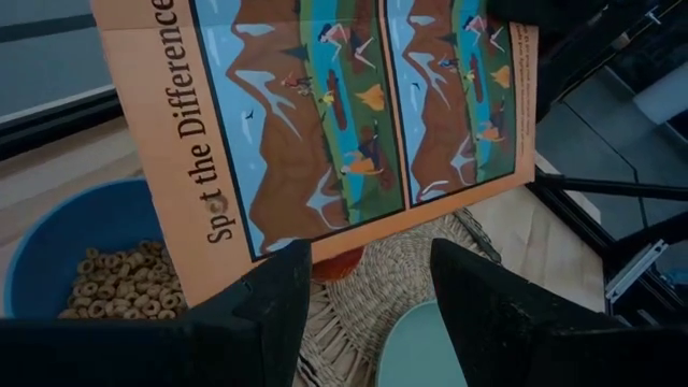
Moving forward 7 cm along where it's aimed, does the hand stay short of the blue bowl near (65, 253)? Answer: yes
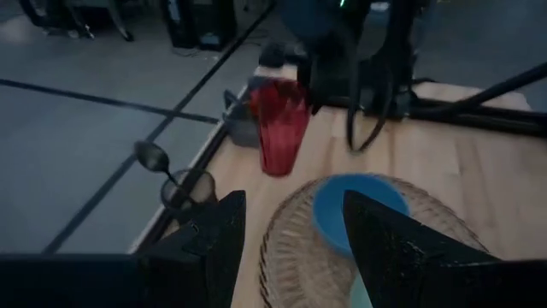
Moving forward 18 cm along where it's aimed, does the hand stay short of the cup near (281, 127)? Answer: yes
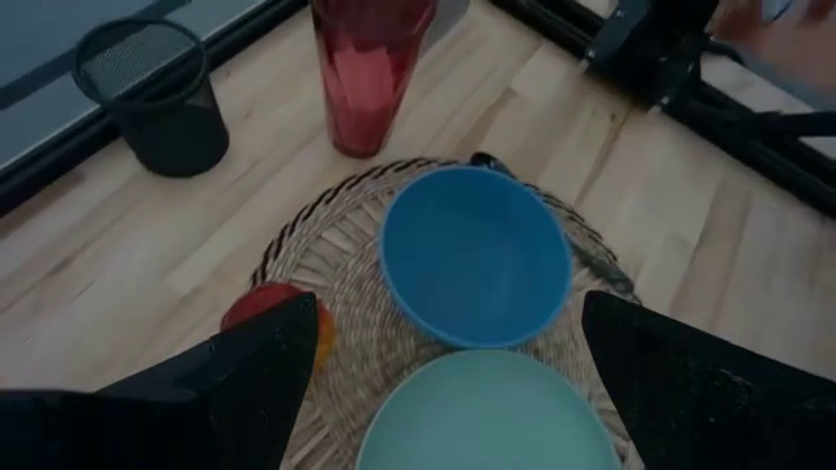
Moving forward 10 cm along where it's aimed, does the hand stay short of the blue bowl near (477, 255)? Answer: yes
